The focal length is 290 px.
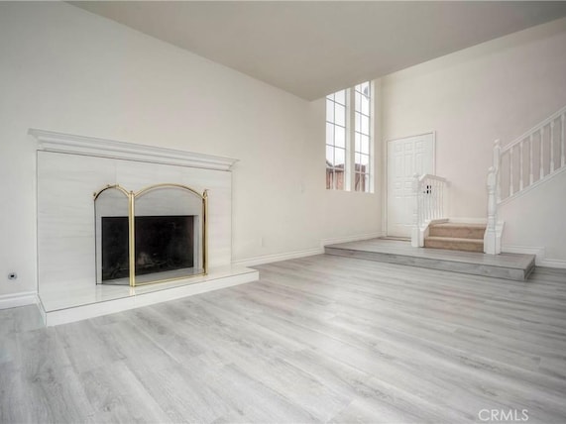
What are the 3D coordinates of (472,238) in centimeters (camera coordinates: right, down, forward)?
(320, 45, 490)

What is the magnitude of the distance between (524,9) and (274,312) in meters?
3.61

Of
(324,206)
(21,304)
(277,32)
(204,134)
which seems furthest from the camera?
(324,206)

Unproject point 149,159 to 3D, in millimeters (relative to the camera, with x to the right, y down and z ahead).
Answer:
(-1411, -549, 3095)

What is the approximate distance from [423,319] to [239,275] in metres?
1.92

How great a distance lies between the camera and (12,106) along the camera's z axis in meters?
2.51

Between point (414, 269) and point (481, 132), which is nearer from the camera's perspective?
point (414, 269)

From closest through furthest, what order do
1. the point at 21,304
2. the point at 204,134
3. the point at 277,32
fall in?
the point at 21,304
the point at 277,32
the point at 204,134

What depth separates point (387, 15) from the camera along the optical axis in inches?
111

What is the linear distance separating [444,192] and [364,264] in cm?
284

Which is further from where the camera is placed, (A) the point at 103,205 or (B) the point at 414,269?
(B) the point at 414,269

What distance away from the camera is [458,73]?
5809mm

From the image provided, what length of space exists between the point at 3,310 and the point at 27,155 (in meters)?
1.32

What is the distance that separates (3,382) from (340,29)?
372cm

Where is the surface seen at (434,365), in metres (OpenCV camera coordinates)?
(0.81, 0.82, 1.55)

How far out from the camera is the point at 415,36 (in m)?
3.14

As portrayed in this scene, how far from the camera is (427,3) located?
2.65 meters

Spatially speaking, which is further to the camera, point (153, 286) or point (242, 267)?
point (242, 267)

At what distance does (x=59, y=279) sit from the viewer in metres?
2.61

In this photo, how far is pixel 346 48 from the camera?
3.36 meters

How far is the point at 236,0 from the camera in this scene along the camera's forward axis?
266 centimetres

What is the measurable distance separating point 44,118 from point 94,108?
424 millimetres

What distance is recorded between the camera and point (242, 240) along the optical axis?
4162 mm
